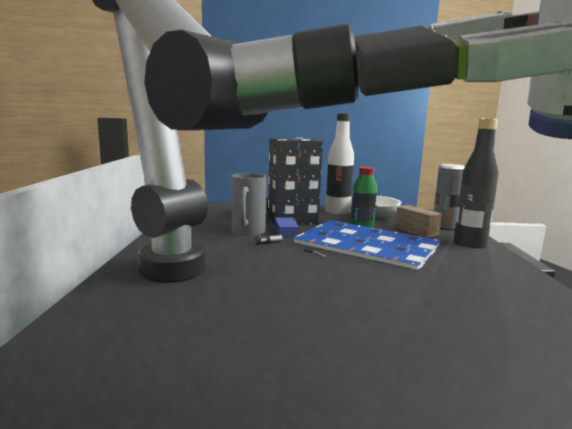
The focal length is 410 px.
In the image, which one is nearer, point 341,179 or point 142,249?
point 142,249

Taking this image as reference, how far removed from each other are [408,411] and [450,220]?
593 millimetres

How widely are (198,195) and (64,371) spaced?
0.28 meters

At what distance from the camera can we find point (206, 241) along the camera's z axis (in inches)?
29.36

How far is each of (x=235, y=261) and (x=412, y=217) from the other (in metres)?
0.38

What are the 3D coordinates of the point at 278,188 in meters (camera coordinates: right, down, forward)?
(-0.015, -0.054, 0.839)

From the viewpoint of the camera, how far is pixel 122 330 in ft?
1.46

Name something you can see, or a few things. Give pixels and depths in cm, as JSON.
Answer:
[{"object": "can", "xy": [448, 194], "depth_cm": 84.7}, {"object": "battery", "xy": [267, 239], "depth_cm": 73.7}, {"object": "bottle", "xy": [364, 198], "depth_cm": 85.0}]

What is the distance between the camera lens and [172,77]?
1.004 ft

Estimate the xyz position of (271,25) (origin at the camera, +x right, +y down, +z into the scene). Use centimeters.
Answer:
(-4.5, -57.3, 124.8)

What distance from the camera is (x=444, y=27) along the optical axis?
33.4 cm

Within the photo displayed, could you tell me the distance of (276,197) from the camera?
2.766 feet

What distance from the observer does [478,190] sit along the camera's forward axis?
730 mm

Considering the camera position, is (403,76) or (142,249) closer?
(403,76)

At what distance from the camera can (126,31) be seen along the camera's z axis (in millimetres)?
528

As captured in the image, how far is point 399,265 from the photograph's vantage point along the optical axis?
2.148 ft

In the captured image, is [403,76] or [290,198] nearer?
[403,76]

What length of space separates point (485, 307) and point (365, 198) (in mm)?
368
